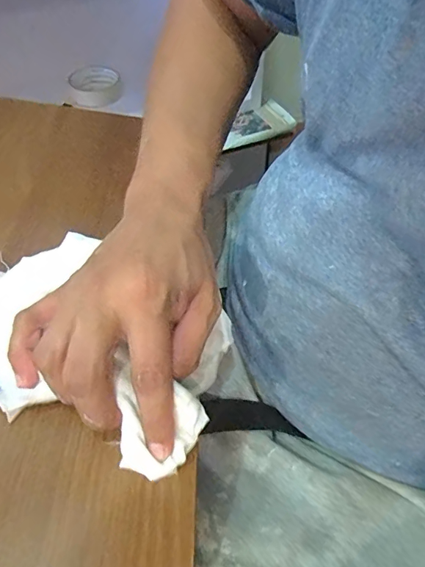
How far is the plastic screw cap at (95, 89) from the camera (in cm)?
71.6
